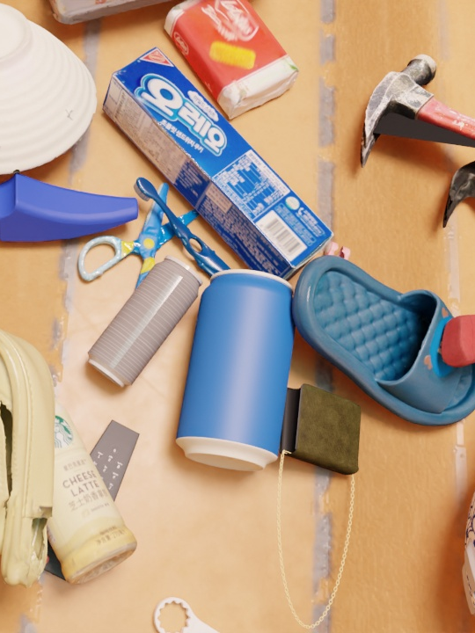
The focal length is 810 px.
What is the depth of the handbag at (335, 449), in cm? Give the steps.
Edge pixels: (325, 390), (306, 629)
Actual size ≈ 18.7 cm
Size in the image = √((325 − 306)² + (629 − 390)²) = 240 px
Distance = focal length × actual size / size in the image = 810 × 18.7 / 240 = 63.1 cm
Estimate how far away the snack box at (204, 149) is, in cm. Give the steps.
Edge pixels: (119, 69), (303, 264)
Actual size ≈ 23.0 cm
Size in the image = √((303 − 119)² + (264 − 69)²) = 268 px
Distance = focal length × actual size / size in the image = 810 × 23.0 / 268 = 69.5 cm
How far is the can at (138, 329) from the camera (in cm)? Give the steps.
Edge pixels: (188, 265), (104, 375)
Actual size ≈ 11.1 cm
Size in the image = √((188 − 104)² + (375 − 265)²) = 138 px
Distance = focal length × actual size / size in the image = 810 × 11.1 / 138 = 65.2 cm
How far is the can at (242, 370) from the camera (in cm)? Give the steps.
Edge pixels: (252, 270), (224, 468)
Actual size ≈ 15.9 cm
Size in the image = √((252 − 224)² + (468 − 270)²) = 200 px
Distance = focal length × actual size / size in the image = 810 × 15.9 / 200 = 64.4 cm
